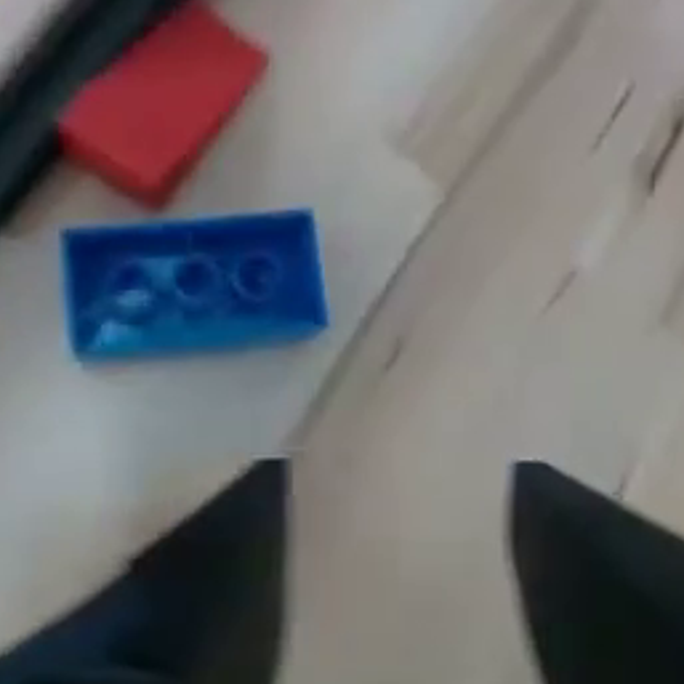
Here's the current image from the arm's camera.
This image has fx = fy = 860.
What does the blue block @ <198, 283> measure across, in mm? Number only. 33
